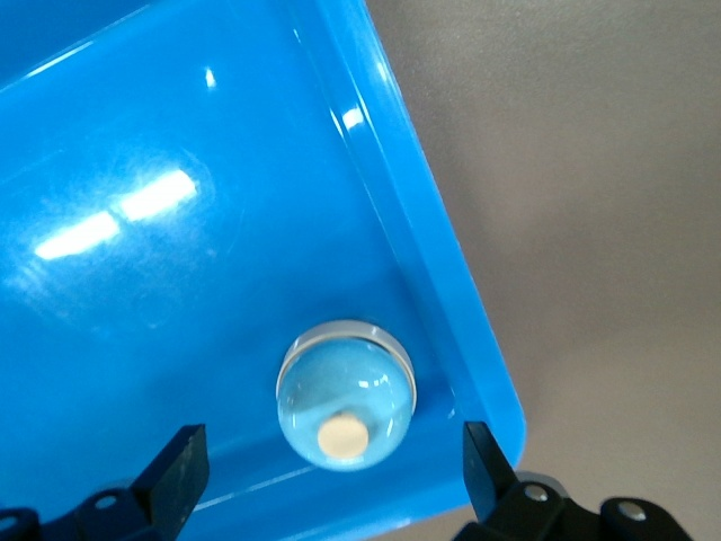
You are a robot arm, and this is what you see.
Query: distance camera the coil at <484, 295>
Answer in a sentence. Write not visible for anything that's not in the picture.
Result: not visible
